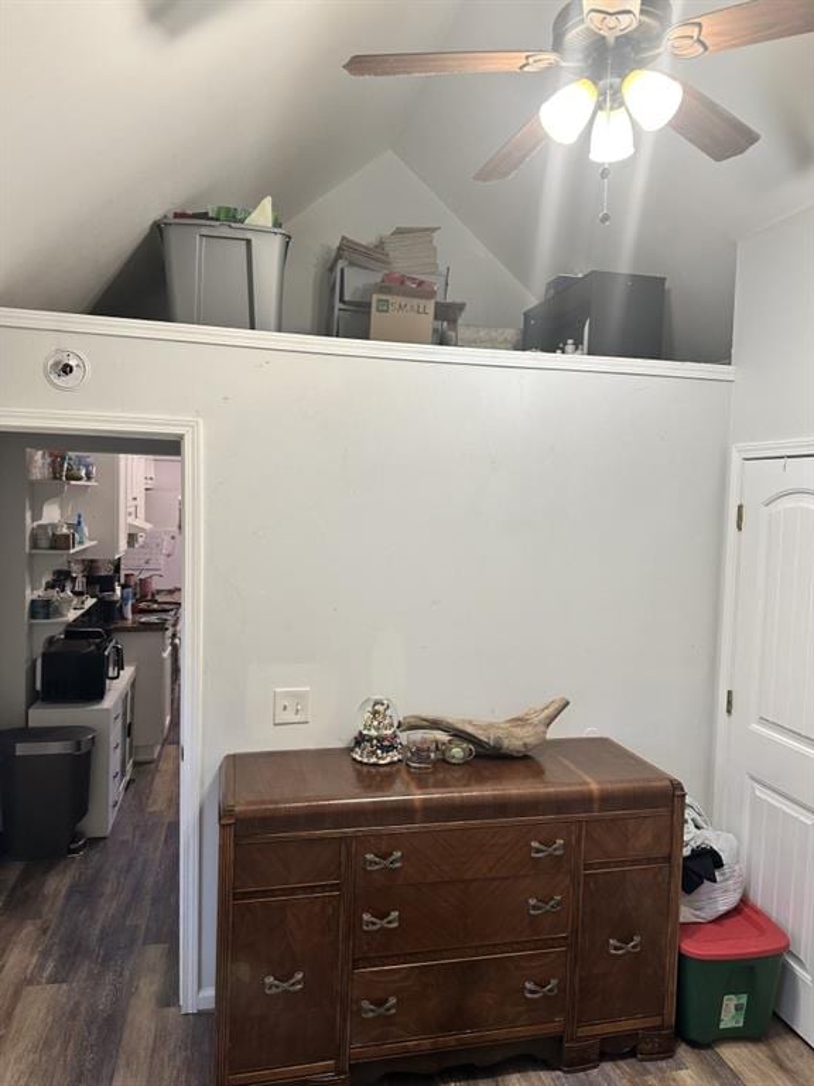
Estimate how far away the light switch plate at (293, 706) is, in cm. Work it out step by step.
Edges: (291, 688), (291, 725)
Real size ≈ 12.4 cm
Apparent size = 725 − 688 = 37 px
Focal length ≈ 780 px
Depth = focal length × real size / apparent size = 780 × 12.4 / 37 = 261.4 cm
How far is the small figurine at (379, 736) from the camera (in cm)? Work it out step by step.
Edges: (376, 697), (376, 766)
Real size ≈ 22.2 cm
Apparent size = 766 − 697 = 69 px
Depth = focal length × real size / apparent size = 780 × 22.2 / 69 = 251.0 cm
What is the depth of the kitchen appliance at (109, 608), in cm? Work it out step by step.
Edges: (109, 593), (109, 627)
Real size ≈ 23.7 cm
Apparent size = 627 − 593 = 34 px
Depth = focal length × real size / apparent size = 780 × 23.7 / 34 = 543.7 cm
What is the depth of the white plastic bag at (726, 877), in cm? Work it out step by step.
Edges: (726, 832), (704, 923)
Real size ≈ 31.1 cm
Apparent size = √((726 − 704)² + (923 − 832)²) = 94 px
Depth = focal length × real size / apparent size = 780 × 31.1 / 94 = 258.1 cm
